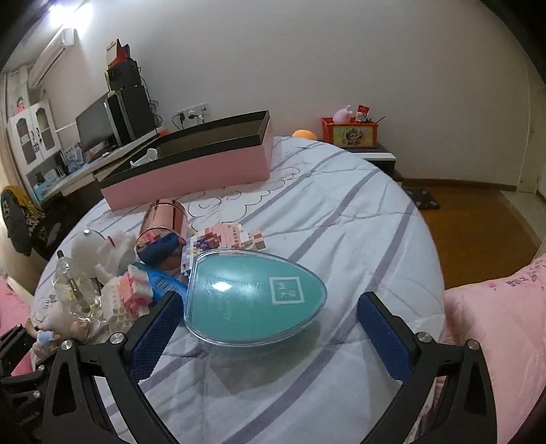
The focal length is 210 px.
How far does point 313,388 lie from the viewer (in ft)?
0.26

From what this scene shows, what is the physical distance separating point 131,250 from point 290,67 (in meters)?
1.36

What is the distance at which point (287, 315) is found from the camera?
93 millimetres

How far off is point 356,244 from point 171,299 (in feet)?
0.42

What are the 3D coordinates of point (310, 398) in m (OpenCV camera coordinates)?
(0.019, 0.077, 0.075)

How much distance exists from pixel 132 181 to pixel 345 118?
1186 mm

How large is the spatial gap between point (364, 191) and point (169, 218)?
0.19m

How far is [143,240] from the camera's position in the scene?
15.0 cm

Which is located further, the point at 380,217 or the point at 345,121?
the point at 345,121

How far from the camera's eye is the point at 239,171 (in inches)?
9.65

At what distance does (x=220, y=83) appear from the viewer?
1.08 metres

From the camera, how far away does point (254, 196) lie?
0.23m

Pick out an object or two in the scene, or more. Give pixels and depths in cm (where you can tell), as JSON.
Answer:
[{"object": "red box", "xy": [348, 132], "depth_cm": 105.7}, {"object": "pink block model", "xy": [225, 239], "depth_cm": 14.3}, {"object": "pink storage box", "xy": [191, 164], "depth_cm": 24.1}, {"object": "pink pillow", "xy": [495, 324]}, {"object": "teal egg-shaped case", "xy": [253, 297], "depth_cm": 9.6}]

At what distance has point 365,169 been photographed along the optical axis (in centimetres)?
23.7

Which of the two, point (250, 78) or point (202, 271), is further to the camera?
point (250, 78)

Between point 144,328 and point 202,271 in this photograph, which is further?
point 202,271

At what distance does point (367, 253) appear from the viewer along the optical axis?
0.14m

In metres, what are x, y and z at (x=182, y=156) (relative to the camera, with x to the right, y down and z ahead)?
(-0.107, -0.097, 0.234)
